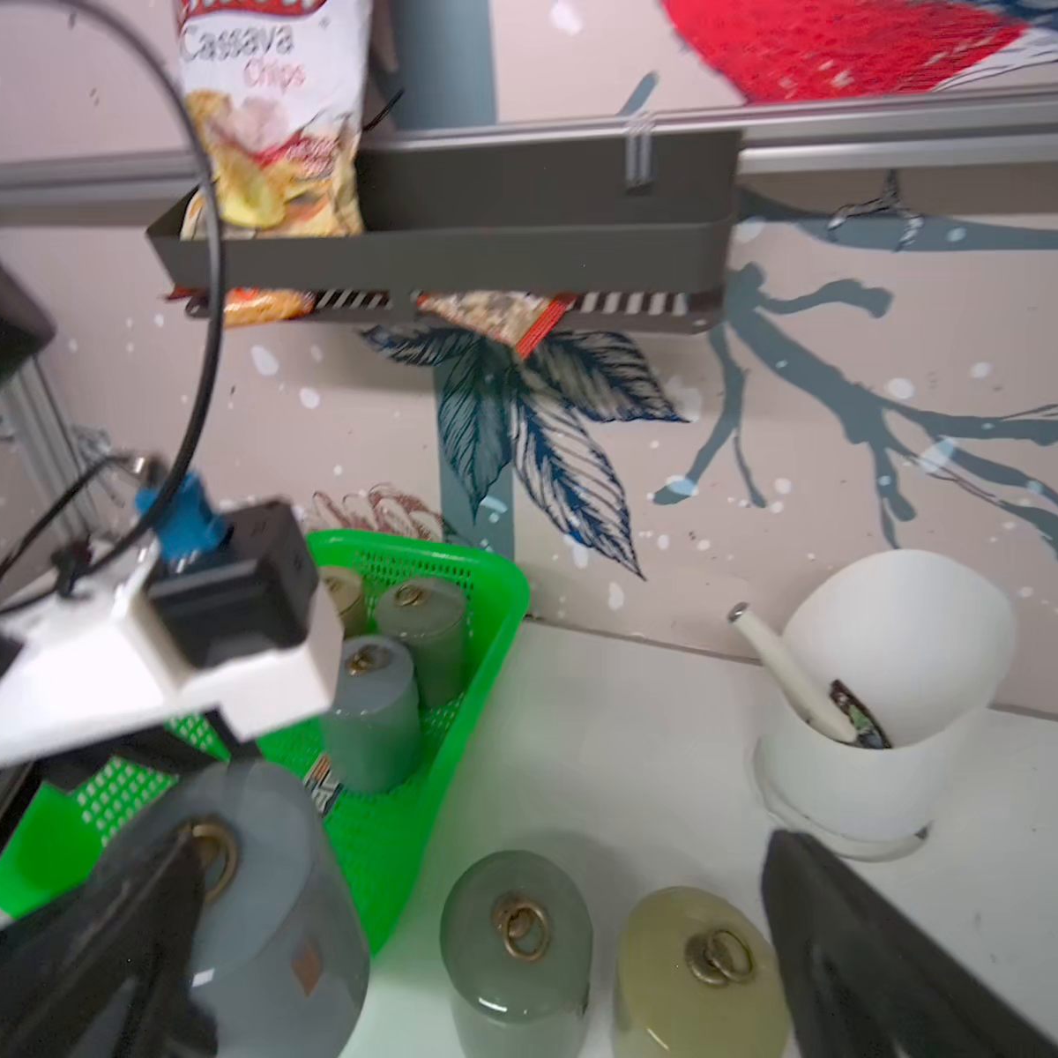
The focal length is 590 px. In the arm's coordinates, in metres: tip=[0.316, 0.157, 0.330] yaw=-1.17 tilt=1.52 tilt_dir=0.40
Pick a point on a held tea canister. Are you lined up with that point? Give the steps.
Held tea canister: pixel (268, 916)
Going straight down, the gripper lands: below the image
Gap right in the image ≈ -0.067 m
Gap up in the image ≈ 0.044 m
Image right, in the arm's axes = (cos(yaw), sin(yaw)) = (cos(-1.17), sin(-1.17)) = (0.390, -0.921)
Image up, in the arm's axes = (-sin(yaw), cos(yaw)) = (0.921, 0.390)
Move = gap right * image right + gap up * image up = -0.067 * (0.390, -0.921) + 0.044 * (0.921, 0.390) = (0.014, 0.079) m
Goal = tip + move = (0.316, 0.157) + (0.014, 0.079) = (0.330, 0.236) m
Length of the move = sqrt(0.014^2 + 0.079^2) = 0.080 m
Lined up (within 0.02 m)? 0.080 >= 0.02, so no
